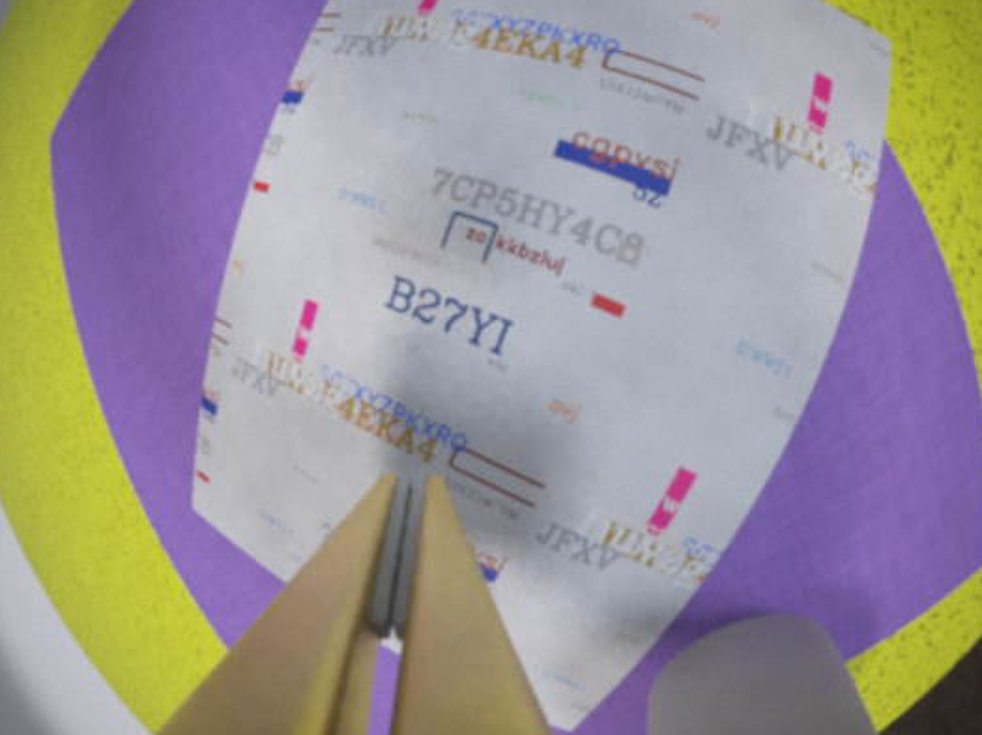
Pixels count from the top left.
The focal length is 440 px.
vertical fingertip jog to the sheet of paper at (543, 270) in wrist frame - Up: 2 cm
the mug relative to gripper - Right: 9 cm, down: 6 cm, back: 4 cm
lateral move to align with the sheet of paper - Right: 3 cm
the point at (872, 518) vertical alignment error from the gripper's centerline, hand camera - Down: 3 cm
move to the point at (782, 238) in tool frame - Right: 10 cm, up: 4 cm, forward: 5 cm
